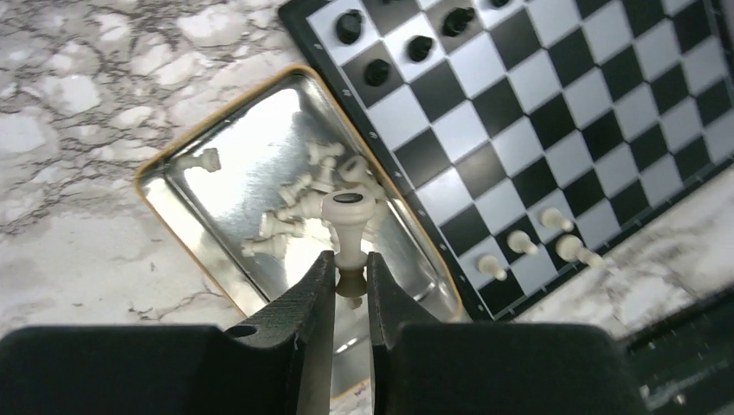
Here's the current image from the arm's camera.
> Depth of the tan box at <173, 186> from the viewer?
a) 0.11 m
b) 0.24 m
b
> The surface at <475, 314> and the surface at <276, 33>: which is further from the camera?
a) the surface at <276, 33>
b) the surface at <475, 314>
b
> What distance is the surface at <329, 135> from the camera at?
a) 0.11 m
b) 0.17 m
c) 0.25 m
c
> Is distance camera to the surface at <450, 79> smaller than 0.1 m?
a) No
b) Yes
a
> Can you estimate how far the tan box at <173, 186> is from the surface at <276, 33>?
a) 0.21 m
b) 0.12 m
b
